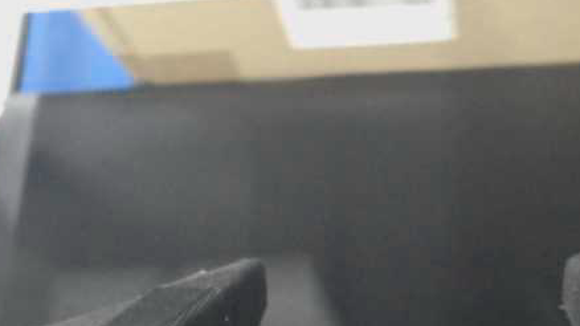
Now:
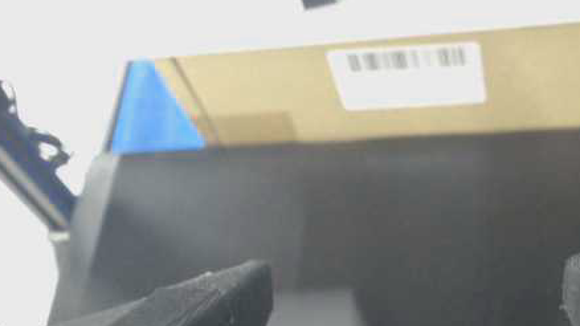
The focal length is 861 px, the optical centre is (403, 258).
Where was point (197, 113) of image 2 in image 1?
[124, 50]
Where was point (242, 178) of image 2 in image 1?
[181, 123]
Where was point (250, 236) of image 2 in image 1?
[196, 193]
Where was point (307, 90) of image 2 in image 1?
[252, 29]
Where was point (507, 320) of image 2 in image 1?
[481, 287]
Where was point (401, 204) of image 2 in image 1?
[361, 154]
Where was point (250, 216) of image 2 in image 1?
[194, 169]
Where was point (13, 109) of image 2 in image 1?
out of view
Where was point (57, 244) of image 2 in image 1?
out of view
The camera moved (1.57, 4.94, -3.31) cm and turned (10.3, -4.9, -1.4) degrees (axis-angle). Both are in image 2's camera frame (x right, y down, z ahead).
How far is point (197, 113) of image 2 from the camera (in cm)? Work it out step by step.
In image 1: (124, 50)
Lens distortion: small
Without the rotation = (124, 50) rotated by (-10.3, 4.9, 1.4) degrees = (213, 206)
Shift in y = 206 - 113 = 93 px
Pixels from centre = 206 - 258 = -52 px
Depth = (focal length × move down - pixels from centre × move ahead) / shift = (861 × 4.94 - (-52) × (-3.31)) / 93 = (4253.34 - 172.12) / 93 = 4081.22 / 93 = 43.9 cm
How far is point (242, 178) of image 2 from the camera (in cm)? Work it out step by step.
In image 1: (181, 123)
Lens distortion: small
Without the rotation = (181, 123) rotated by (-10.3, 4.9, 1.4) degrees = (262, 276)
Shift in y = 276 - 178 = 98 px
Pixels from centre = 276 - 258 = 18 px
Depth = (focal length × move down - pixels from centre × move ahead) / shift = (861 × 4.94 - 18 × (-3.31)) / 98 = (4253.34 - (-59.58)) / 98 = 4312.92 / 98 = 44.0 cm
